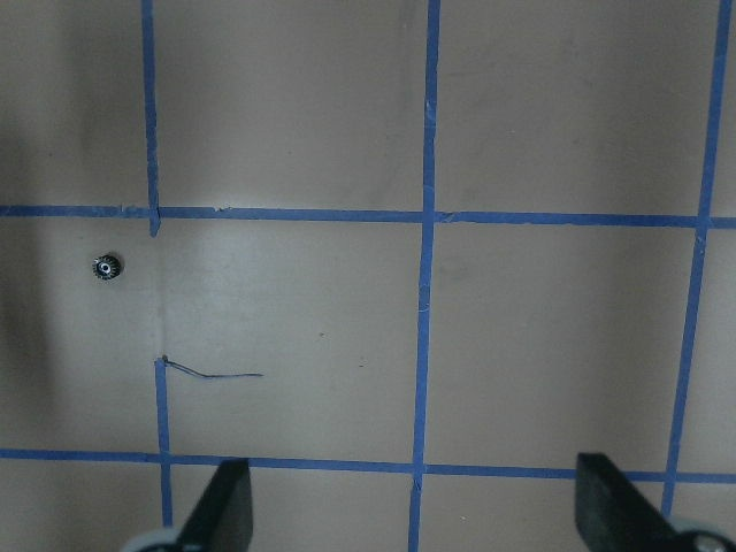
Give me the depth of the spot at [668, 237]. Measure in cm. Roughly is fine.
~47cm
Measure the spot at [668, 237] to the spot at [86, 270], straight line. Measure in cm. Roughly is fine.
~53cm
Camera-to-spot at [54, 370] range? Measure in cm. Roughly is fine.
~51cm
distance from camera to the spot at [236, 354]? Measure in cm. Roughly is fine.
~50cm
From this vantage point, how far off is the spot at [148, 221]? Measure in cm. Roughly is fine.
~48cm
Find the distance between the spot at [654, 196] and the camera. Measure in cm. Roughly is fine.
~46cm
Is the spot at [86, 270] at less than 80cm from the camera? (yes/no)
Yes
